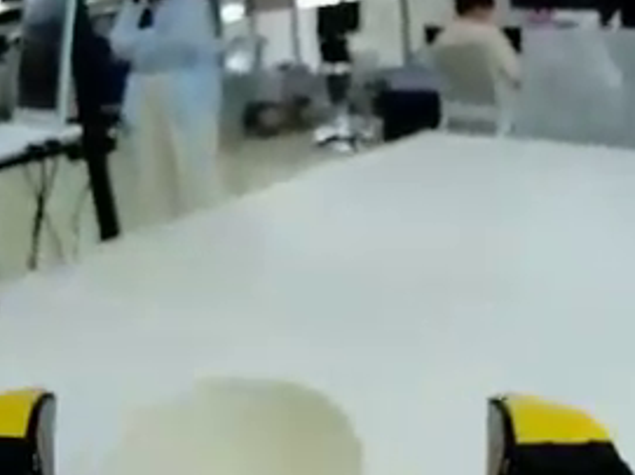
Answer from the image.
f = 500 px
**Question:** What's the z-distance of the stand at (99, 153) from the camera? (Unit: centimetres) Roughly is fine.
**Answer:** 69 cm

**Question:** Distance from camera: which is greater, the spot at (542, 427) or the spot at (162, 111)?
**Answer:** the spot at (162, 111)

**Question:** Is the spot at (101, 382) out past 42 cm from the camera?
**Answer:** nope

**Question:** What's the distance between the stand at (99, 153) and the spot at (291, 363)? (Unit: centimetres) Roughly is fine.
**Answer:** 51 cm

